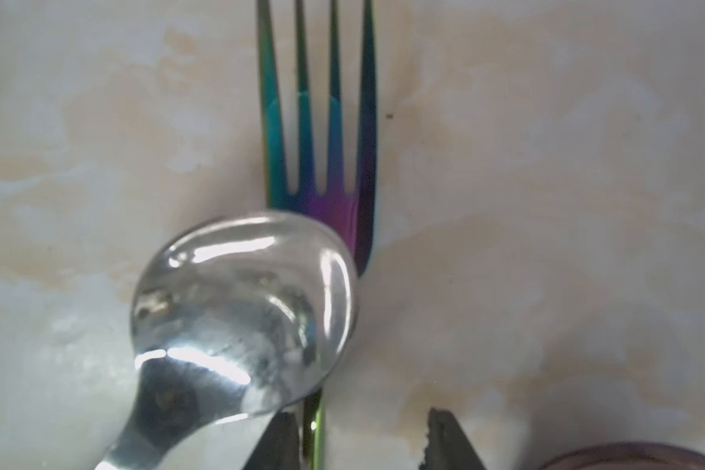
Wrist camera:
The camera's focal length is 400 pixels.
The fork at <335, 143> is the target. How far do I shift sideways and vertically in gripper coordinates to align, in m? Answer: Left: 0.008 m; up: 0.055 m.
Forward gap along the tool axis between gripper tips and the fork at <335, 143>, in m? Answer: Approx. 0.020 m.
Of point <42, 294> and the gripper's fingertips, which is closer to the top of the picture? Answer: Point <42, 294>.
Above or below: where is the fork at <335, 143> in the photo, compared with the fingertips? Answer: Above.
